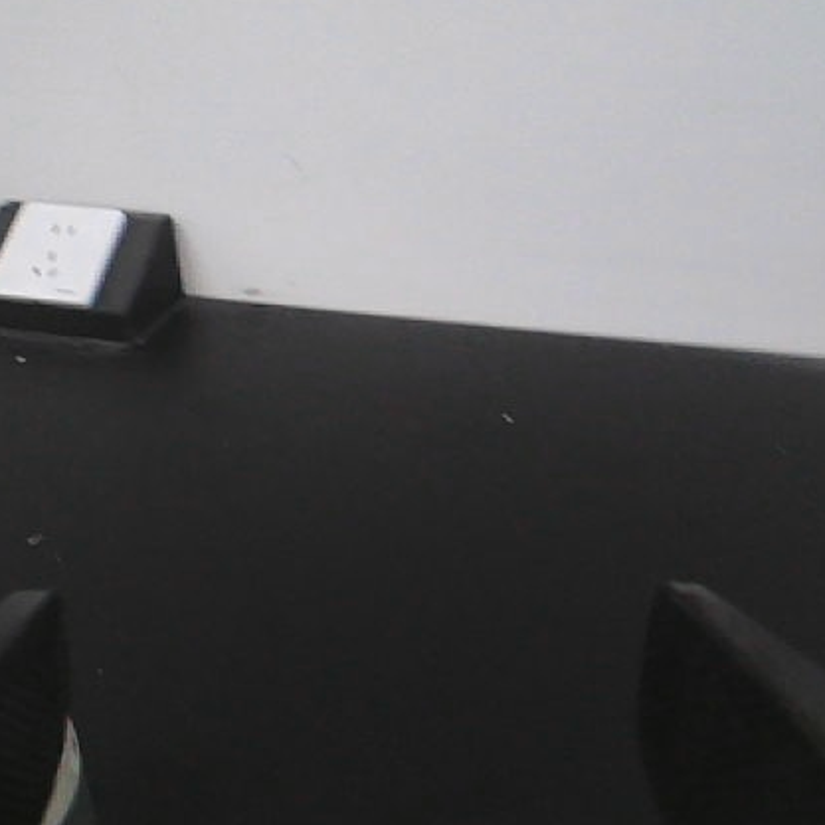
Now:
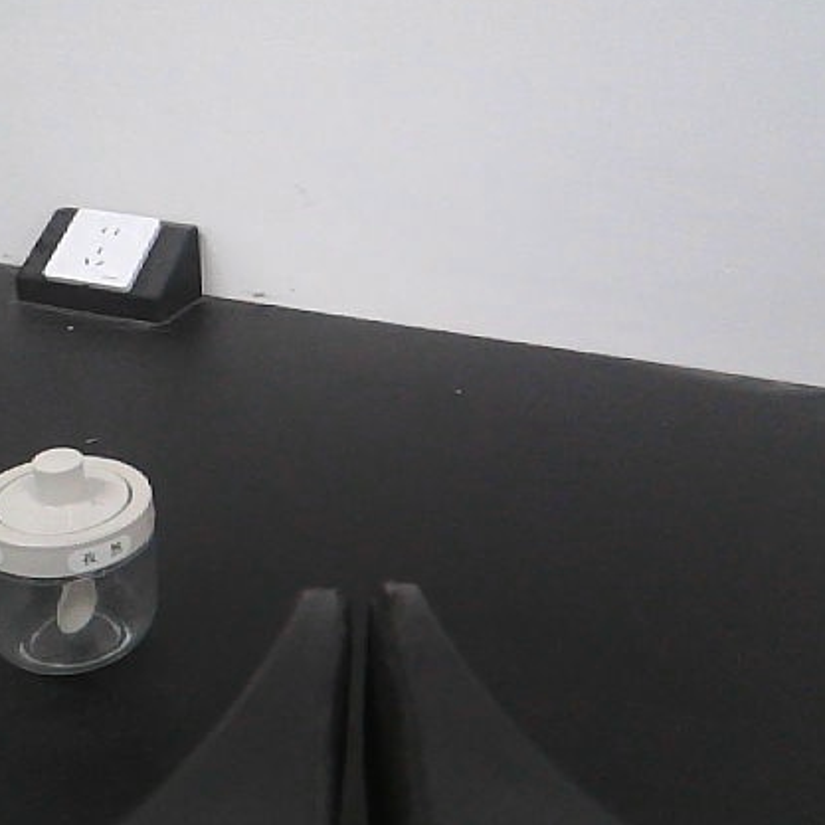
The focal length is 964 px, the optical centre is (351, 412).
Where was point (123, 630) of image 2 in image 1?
out of view
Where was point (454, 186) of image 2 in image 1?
[485, 145]
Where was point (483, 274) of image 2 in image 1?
[529, 252]
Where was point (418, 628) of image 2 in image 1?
on the gripper
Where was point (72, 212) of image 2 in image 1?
[16, 208]
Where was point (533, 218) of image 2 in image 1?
[590, 180]
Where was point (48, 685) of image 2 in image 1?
out of view
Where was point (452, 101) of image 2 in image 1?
[477, 35]
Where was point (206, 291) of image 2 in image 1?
[188, 291]
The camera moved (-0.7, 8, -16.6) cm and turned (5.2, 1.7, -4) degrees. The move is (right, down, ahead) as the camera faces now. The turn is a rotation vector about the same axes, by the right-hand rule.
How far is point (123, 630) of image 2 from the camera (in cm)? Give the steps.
In image 1: out of view, so can't triangulate
Estimated depth ≈ 44.7 cm
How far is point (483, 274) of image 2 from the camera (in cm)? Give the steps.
In image 1: (529, 252)
Lens distortion: small
Without the rotation = (529, 252) rotated by (-5.2, -1.7, 4) degrees = (505, 353)
Parallax in y = 353 - 274 = 79 px
Pixels from centre = 353 - 412 = -59 px
Depth = (focal length × move down - pixels from centre × move ahead) / parallax = (964 × 8 - (-59) × (-16.6)) / 79 = (7712 - 979.4) / 79 = 6732.6 / 79 = 85.2 cm
